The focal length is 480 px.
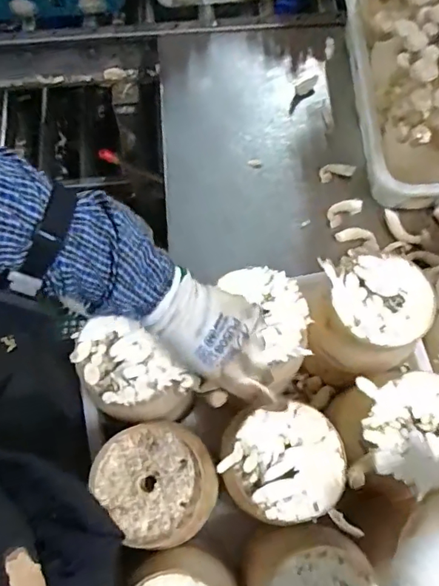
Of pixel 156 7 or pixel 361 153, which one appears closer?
pixel 361 153

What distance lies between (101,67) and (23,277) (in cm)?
78.4

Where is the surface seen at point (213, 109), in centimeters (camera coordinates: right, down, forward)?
(-1.3, -32.4, 87.1)

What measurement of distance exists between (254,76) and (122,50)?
29.0cm

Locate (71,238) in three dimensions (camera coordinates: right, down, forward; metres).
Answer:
(-0.122, -0.044, 0.392)

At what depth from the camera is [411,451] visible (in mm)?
487

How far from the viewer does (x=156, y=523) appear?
0.481 metres

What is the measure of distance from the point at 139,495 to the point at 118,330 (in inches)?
6.87

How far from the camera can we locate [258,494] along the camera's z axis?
47.0 centimetres

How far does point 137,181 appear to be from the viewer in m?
1.278

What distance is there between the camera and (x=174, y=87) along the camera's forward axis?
0.928m

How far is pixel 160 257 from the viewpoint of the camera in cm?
44.9

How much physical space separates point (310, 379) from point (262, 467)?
0.670ft

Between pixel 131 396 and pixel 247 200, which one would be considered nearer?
pixel 131 396

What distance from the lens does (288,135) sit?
2.801ft

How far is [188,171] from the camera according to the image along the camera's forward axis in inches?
32.60

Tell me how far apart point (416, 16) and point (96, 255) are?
50.3 centimetres

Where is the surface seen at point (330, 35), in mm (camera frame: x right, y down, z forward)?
(206, -485, 944)

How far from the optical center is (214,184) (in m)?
0.822

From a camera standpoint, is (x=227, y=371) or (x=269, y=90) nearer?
(x=227, y=371)

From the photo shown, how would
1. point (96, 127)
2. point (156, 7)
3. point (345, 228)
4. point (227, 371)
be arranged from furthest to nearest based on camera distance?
point (96, 127)
point (156, 7)
point (345, 228)
point (227, 371)

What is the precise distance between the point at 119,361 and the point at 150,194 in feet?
2.807

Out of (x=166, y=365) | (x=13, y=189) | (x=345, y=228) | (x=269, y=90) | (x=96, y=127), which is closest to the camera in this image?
(x=13, y=189)
